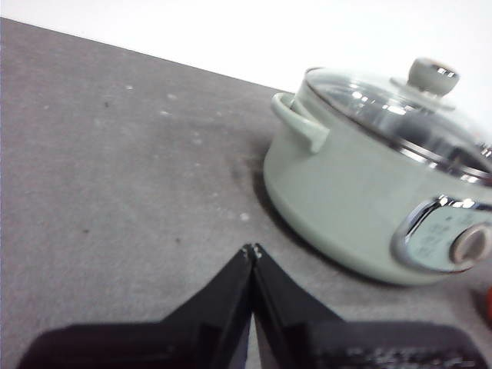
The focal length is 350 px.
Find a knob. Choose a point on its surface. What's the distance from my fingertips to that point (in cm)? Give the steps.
Where the fingertips would meet: pixel (251, 255), depth ≈ 13.3 cm
Knob: pixel (429, 76), depth ≈ 33.4 cm
Forward = object depth - fingertip depth = 33.4 - 13.3 = 20.1 cm
Right of the fingertips ≈ 16.9 cm
Down from the fingertips ≈ -13.0 cm
Distance = √(forward² + right² + down²) = √(20.1² + 16.9² + (-13.0)²) = 29.3 cm
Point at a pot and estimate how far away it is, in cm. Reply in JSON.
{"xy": [378, 171], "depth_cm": 28.2}
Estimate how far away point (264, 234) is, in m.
0.353
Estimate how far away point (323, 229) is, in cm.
32.1
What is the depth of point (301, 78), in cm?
86.2
